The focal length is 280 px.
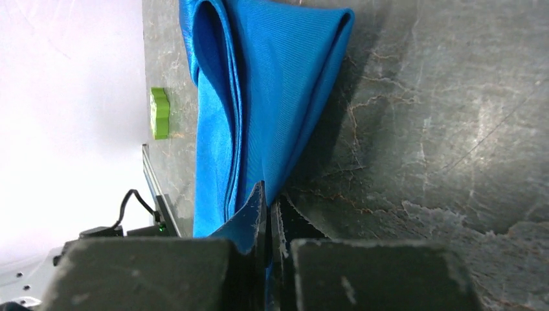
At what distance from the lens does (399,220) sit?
101mm

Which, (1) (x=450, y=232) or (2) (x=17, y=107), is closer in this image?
(1) (x=450, y=232)

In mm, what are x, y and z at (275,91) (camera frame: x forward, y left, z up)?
(140, -1, 33)

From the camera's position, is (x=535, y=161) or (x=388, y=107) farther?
(x=388, y=107)

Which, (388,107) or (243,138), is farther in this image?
(243,138)

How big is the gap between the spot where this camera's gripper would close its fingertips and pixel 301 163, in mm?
21

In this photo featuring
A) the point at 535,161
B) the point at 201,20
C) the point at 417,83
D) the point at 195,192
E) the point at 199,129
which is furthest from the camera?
the point at 195,192

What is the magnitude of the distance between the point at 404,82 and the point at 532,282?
6.5 centimetres

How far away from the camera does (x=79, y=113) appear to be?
59.3 centimetres

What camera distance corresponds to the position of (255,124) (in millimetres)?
163

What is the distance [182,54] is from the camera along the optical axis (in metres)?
0.32

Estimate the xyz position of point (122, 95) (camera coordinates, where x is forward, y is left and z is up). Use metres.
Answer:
(0.619, 0.334, 0.135)

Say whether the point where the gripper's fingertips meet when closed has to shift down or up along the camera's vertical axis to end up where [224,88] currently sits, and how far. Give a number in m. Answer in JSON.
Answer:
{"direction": "up", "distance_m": 0.060}

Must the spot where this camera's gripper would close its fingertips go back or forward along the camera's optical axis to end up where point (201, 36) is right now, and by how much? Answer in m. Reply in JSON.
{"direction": "forward", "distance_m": 0.023}

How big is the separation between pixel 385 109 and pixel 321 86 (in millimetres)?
29

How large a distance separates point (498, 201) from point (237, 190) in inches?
5.76

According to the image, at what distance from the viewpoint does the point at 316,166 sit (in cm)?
13.8

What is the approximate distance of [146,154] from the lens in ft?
2.13

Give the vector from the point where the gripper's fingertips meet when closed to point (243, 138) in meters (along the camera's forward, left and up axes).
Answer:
(0.027, 0.017, 0.028)

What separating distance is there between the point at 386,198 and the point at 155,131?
381mm

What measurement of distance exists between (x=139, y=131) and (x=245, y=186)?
58.0cm

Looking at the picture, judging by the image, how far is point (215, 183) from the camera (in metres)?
0.23

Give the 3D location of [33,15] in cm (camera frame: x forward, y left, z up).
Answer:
(49.5, 42.5, 25.0)

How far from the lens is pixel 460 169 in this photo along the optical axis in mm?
82

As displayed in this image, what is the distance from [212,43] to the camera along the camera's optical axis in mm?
175

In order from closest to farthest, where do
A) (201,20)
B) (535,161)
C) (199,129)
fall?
(535,161) → (201,20) → (199,129)

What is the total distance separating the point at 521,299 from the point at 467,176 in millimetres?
34
